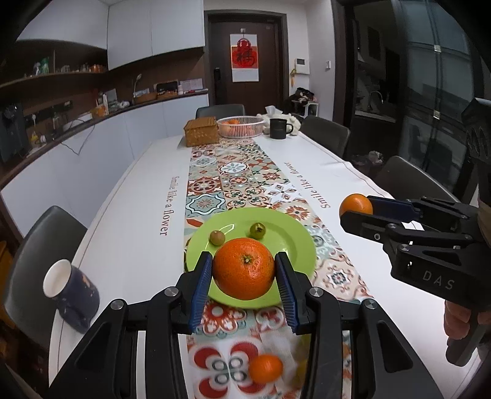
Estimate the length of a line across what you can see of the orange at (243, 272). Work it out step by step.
True span ≈ 3.8 cm
Endpoints: (243, 237), (243, 300)
Span in pixels = 300 - 237 = 63 px
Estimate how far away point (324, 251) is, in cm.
31.6
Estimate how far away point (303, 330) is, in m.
0.061
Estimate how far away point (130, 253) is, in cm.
32.6
